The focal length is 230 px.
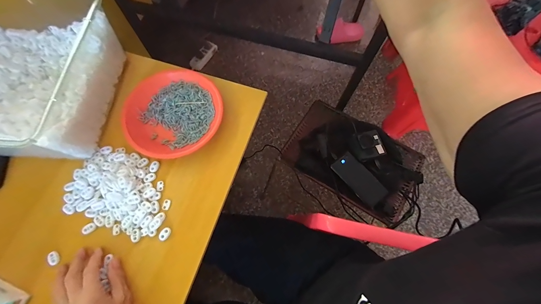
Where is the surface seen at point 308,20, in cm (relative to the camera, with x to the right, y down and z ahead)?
(20.7, -72.5, 128.5)

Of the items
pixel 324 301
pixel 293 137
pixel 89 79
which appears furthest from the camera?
pixel 293 137

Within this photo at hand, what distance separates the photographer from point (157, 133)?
1.545 feet

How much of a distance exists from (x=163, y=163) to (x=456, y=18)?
472 mm

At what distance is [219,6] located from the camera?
4.165 feet

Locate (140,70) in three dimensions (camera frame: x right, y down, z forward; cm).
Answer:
(-28.6, -17.8, 51.1)

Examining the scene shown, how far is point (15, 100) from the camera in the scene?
413 millimetres

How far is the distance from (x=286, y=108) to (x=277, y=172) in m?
0.307

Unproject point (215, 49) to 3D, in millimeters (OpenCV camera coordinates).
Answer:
(-275, -508, 1156)

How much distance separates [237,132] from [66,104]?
0.289 meters

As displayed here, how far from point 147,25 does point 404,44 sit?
105.6 cm

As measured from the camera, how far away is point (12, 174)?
0.445 m

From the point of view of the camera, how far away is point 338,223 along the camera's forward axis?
1.523 ft

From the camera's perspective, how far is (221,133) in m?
0.479

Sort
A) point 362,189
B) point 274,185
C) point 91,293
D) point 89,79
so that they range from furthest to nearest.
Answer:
1. point 274,185
2. point 362,189
3. point 89,79
4. point 91,293

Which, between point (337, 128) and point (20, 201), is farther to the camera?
point (337, 128)

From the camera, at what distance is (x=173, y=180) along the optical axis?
44.2 centimetres

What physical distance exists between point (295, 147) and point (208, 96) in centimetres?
29.1

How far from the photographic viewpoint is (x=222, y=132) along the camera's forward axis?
479 mm

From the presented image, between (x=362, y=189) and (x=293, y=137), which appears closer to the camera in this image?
(x=362, y=189)

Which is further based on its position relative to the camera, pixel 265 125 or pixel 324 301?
pixel 265 125

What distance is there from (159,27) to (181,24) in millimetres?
101

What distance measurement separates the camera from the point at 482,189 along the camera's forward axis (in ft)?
0.673
